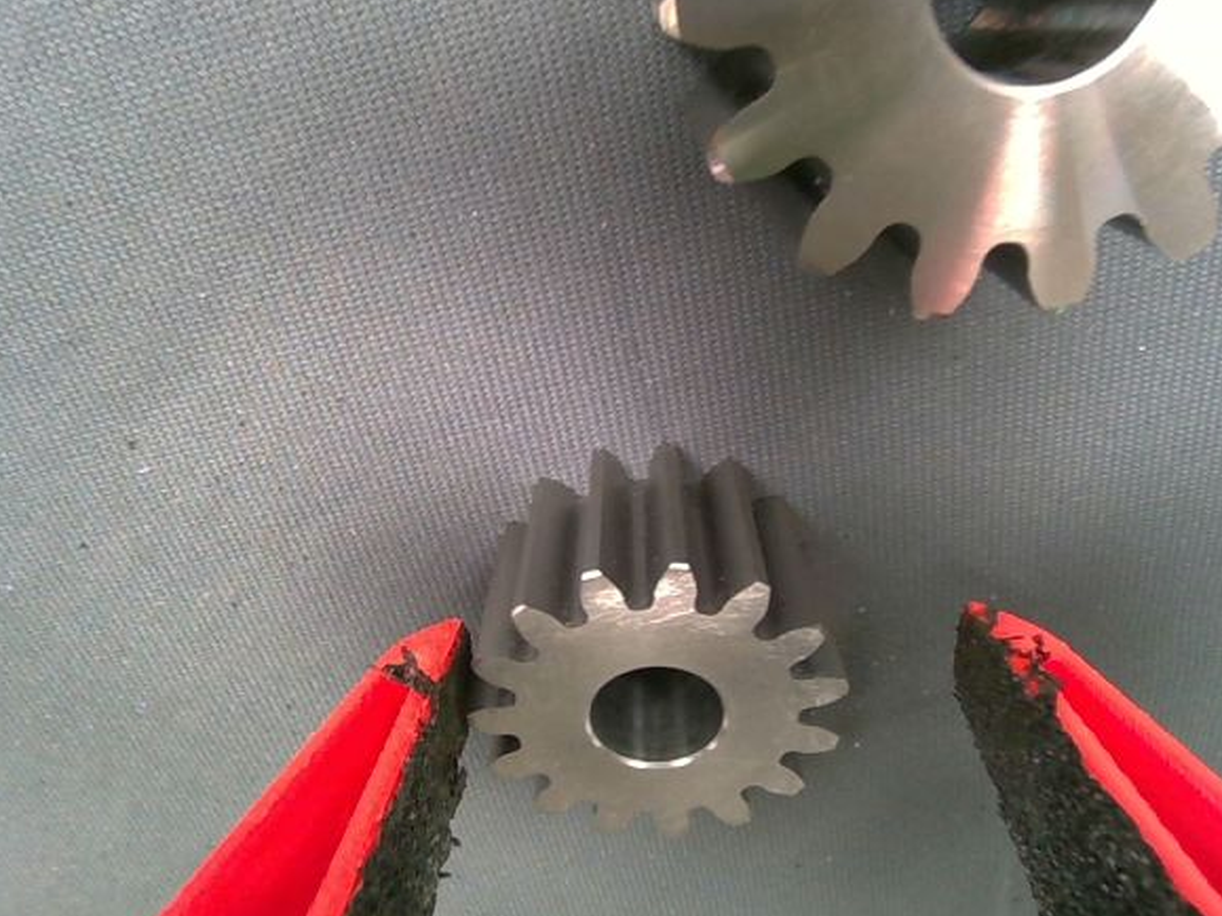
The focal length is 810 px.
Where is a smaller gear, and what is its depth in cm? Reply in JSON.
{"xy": [663, 684], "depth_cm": 9.4}
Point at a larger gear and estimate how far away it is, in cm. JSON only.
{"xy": [971, 112], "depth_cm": 5.8}
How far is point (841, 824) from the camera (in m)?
0.138
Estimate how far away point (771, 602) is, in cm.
8.4
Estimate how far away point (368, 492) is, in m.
0.106
